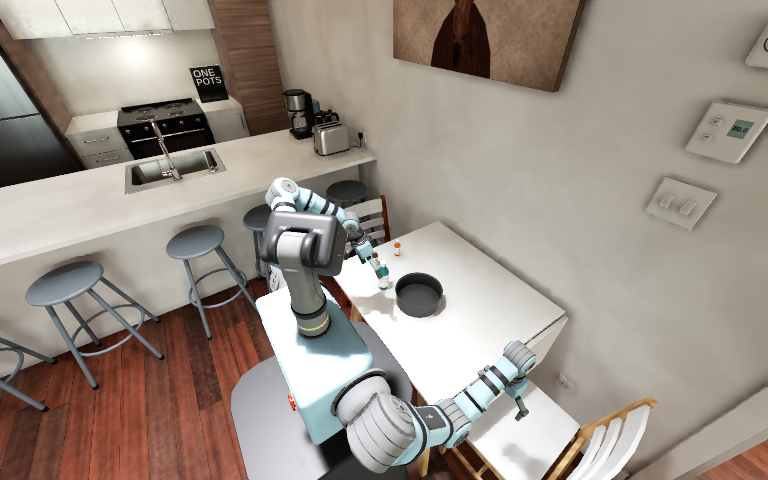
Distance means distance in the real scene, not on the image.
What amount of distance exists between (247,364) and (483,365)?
154.8cm

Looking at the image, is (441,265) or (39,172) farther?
(39,172)

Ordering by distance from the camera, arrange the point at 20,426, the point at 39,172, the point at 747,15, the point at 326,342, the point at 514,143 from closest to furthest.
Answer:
the point at 326,342
the point at 747,15
the point at 514,143
the point at 20,426
the point at 39,172

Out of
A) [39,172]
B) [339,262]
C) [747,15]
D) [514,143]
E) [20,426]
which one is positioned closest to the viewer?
[339,262]

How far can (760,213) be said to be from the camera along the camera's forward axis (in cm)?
78.8

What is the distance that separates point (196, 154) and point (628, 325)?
2869 millimetres

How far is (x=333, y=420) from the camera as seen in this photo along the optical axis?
57.1cm

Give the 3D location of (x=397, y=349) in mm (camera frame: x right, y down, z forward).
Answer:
(53, 430, 1221)

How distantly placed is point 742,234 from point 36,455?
3.098m

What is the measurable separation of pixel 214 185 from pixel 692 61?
2227 mm

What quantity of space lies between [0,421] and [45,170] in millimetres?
2071

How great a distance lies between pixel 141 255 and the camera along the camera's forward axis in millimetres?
2046

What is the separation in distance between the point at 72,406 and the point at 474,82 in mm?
2812

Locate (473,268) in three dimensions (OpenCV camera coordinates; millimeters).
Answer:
(454, 144, 1575)

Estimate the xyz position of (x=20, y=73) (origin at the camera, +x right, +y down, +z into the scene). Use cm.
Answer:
(-288.8, -132.3, 246.7)

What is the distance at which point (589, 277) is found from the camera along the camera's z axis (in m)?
1.237

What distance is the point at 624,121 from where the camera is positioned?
0.960 m

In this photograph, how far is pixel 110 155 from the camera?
3.068m

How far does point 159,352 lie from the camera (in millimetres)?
2024

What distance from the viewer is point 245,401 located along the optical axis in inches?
29.16

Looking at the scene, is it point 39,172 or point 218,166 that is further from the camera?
point 39,172

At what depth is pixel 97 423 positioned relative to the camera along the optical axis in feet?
5.707
